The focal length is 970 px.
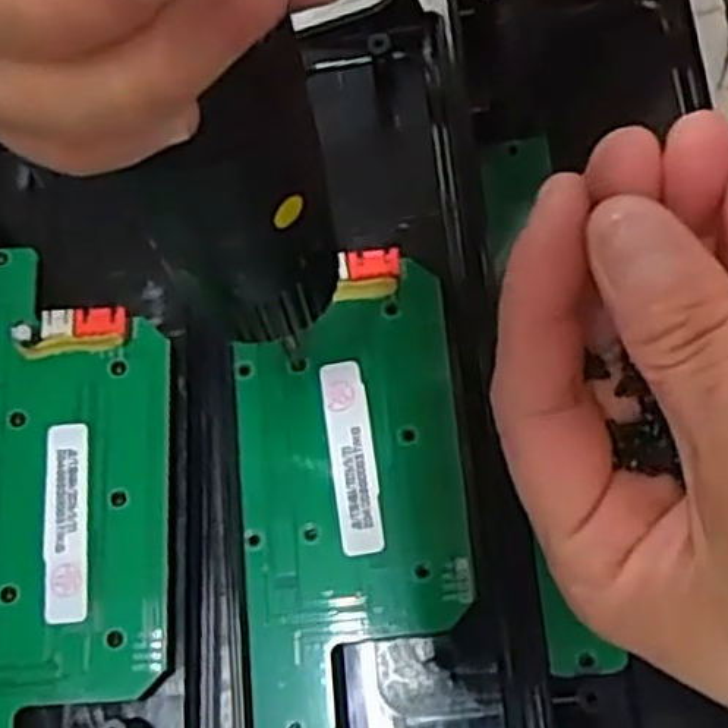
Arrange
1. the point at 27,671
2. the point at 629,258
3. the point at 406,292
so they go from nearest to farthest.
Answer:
the point at 629,258, the point at 27,671, the point at 406,292

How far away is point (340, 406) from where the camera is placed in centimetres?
24.6

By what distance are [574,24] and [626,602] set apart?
0.616ft

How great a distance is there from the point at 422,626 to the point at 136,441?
85mm

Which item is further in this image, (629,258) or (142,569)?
(142,569)

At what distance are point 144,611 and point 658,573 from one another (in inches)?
4.96

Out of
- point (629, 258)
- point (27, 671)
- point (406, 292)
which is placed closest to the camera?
point (629, 258)

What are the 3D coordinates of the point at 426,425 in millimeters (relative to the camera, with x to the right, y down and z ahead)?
(16, 16, 244)

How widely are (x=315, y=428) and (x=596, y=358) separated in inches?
3.39

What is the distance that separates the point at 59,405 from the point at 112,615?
55 millimetres

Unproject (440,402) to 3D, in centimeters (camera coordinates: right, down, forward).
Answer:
(1.9, 1.0, 24.7)

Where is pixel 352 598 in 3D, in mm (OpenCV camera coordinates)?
(-3, 56, 229)

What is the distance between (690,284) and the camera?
0.154 metres

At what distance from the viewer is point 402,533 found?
0.234m

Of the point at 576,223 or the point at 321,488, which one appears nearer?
the point at 576,223

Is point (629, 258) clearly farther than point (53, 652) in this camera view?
No

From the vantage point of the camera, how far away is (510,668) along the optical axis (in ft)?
0.754

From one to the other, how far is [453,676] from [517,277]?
4.42 inches

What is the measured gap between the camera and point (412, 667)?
231mm

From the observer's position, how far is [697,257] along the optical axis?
0.507ft

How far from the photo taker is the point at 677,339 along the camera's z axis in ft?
0.506

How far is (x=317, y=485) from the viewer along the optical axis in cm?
24.1

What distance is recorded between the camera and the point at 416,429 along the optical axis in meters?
0.243
